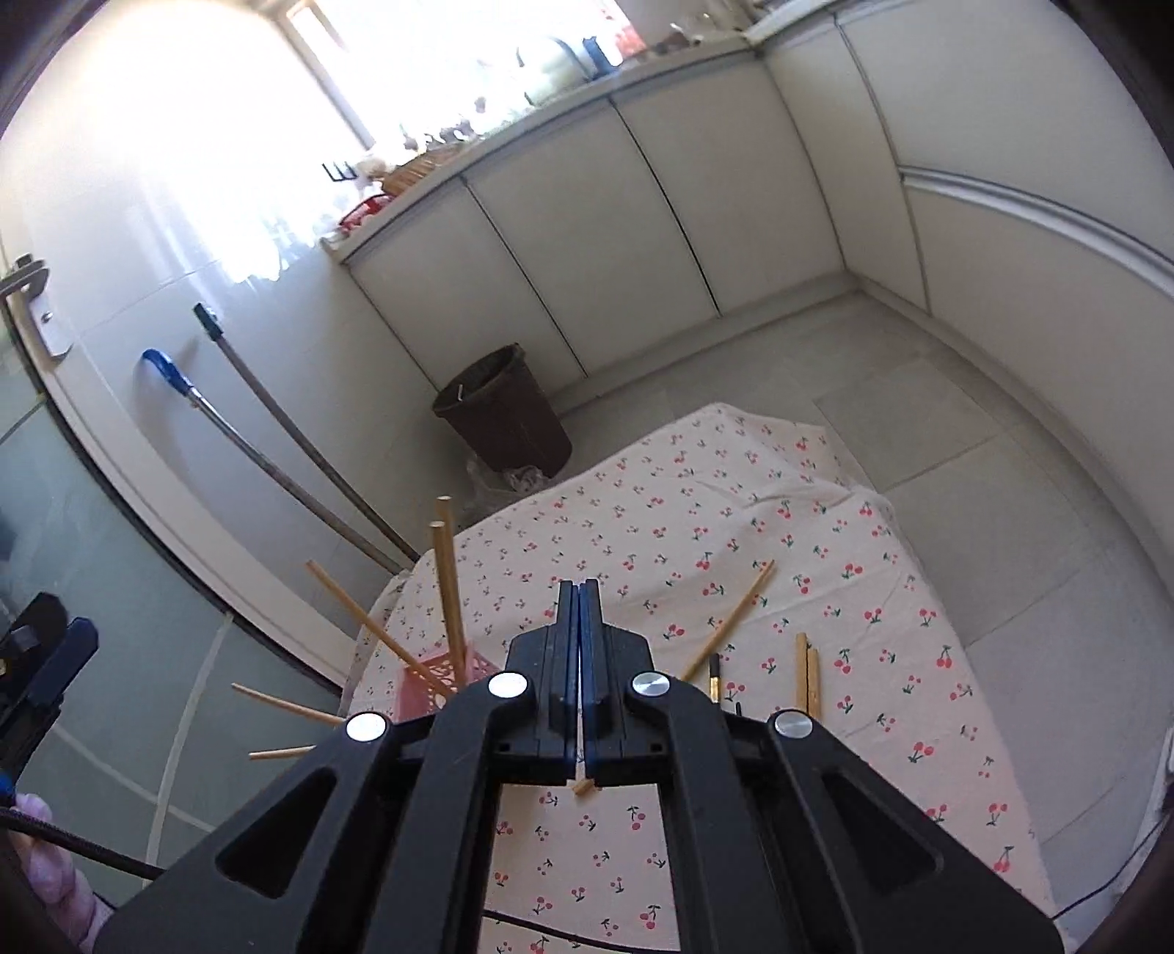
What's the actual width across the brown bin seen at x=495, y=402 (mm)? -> 215 mm
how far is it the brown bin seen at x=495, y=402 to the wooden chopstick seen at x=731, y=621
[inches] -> 30.1 in
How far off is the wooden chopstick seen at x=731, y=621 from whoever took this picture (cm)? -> 32.6 cm
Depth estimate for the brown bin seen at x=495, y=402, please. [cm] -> 96.9 cm
